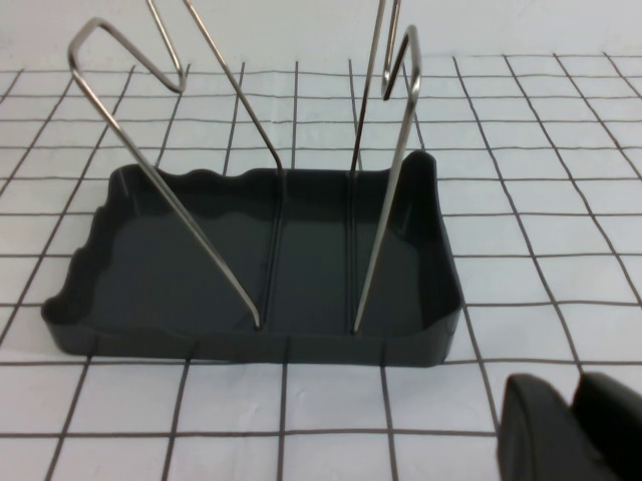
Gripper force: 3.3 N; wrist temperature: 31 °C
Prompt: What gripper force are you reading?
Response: My gripper force reads 3.3 N.

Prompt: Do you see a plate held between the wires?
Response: No, there's no plate there.

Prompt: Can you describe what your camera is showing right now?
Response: I see a dish rack with a black base that has wavy side edges and bent metal wires rising out of it. It stands on a white surface marked with a grid of dark lines. Part of my dark gripper shows at the bottom right.

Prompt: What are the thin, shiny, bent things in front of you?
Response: They are metal wires.

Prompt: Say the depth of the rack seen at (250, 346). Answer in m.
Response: 0.298 m.

